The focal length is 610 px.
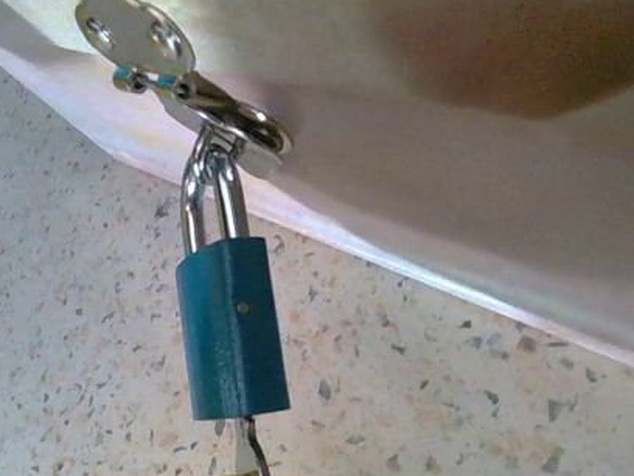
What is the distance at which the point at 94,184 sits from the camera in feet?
0.667

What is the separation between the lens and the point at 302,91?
71 millimetres

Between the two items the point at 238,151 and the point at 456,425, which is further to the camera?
the point at 456,425

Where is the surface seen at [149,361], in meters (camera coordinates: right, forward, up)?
(-0.043, 0.153, -0.032)

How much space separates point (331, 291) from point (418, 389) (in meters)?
0.031

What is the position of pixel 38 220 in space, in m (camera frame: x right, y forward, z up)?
(-0.100, 0.209, 0.007)

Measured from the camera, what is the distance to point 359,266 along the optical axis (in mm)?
138

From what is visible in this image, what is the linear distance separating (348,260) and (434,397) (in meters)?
0.038

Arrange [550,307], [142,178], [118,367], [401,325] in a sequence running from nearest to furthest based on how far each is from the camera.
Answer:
[550,307] → [401,325] → [118,367] → [142,178]

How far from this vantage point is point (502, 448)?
10.6 cm

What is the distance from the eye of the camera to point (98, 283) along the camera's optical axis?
0.581ft

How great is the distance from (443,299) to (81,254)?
4.66 inches

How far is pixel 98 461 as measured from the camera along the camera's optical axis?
0.473 ft

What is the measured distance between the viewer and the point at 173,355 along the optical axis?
15.0 cm

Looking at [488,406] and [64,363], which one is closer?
[488,406]

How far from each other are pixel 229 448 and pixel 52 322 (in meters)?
0.082

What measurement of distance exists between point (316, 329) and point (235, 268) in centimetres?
5.6

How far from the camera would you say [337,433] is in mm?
121

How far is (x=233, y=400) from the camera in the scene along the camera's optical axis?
78 mm

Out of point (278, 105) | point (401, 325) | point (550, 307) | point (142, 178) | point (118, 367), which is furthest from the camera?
point (142, 178)

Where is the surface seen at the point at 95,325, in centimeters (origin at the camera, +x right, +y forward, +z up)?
(-6.4, 16.9, -2.5)

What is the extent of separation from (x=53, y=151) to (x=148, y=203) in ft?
0.223

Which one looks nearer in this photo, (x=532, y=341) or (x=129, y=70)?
(x=129, y=70)
